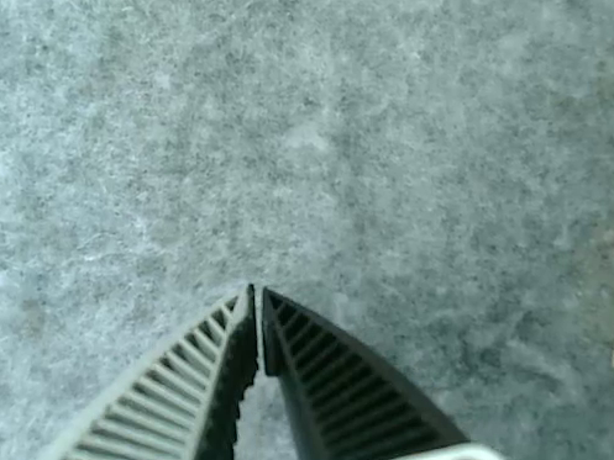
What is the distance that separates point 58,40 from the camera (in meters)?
0.17

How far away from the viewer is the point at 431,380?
0.461ft

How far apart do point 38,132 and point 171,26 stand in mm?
50

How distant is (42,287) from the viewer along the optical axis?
0.15m

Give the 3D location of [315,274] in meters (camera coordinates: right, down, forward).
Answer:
(0.002, 0.012, 0.148)

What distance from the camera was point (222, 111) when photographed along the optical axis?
160 millimetres

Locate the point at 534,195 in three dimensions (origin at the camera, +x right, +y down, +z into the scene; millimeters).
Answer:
(61, -9, 149)

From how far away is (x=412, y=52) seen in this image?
160mm

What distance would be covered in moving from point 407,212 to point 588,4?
81 millimetres

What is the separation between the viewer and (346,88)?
159mm

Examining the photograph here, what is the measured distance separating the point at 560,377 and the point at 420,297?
39 millimetres

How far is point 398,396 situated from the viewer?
91 mm

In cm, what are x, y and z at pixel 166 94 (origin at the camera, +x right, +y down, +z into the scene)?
(-4.1, -3.9, 16.3)

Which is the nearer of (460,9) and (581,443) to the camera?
(581,443)

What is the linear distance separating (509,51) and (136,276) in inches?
4.79

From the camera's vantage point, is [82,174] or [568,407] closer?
[568,407]

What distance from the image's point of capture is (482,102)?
0.16 meters

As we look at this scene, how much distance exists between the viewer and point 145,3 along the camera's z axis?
6.67 inches

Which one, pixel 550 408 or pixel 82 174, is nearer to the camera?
pixel 550 408

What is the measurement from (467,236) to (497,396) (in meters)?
0.04
